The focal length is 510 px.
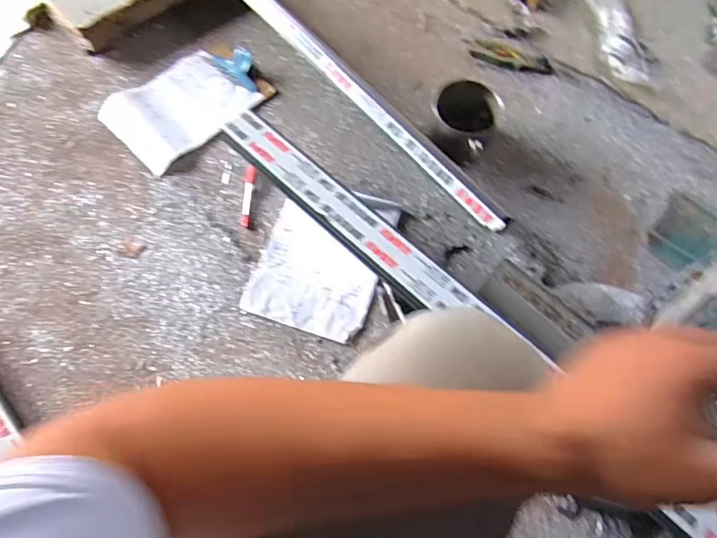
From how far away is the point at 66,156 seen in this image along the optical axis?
0.987 m

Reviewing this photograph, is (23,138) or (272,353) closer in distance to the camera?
(272,353)

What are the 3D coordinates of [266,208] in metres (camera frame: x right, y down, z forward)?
(-0.175, -0.116, 0.953)

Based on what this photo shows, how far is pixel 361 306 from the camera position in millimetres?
875

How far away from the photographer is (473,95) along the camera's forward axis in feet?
3.253

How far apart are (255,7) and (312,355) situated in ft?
2.534

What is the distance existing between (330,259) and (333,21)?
1.886 ft

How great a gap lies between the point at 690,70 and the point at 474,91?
0.537 m

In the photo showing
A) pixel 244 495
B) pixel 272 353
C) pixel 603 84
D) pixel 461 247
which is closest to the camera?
pixel 244 495

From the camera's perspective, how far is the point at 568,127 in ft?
3.442

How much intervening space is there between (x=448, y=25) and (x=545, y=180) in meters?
0.458

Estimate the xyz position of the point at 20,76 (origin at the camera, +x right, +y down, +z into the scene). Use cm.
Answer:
(-72.9, -41.5, 106.7)

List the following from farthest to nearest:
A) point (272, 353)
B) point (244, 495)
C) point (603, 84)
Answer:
point (603, 84)
point (272, 353)
point (244, 495)

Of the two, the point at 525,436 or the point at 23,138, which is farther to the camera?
the point at 23,138

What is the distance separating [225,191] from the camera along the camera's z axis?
97.0cm

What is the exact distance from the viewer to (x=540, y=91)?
3.538 ft

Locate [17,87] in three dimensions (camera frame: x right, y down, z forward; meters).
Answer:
(-0.727, -0.389, 1.057)

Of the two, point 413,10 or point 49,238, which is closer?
point 49,238

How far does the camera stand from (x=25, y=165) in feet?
3.203

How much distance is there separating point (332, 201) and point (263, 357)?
0.281 metres

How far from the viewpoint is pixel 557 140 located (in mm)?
1042

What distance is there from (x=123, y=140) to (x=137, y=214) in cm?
17.8

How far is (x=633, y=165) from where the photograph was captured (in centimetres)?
99.6
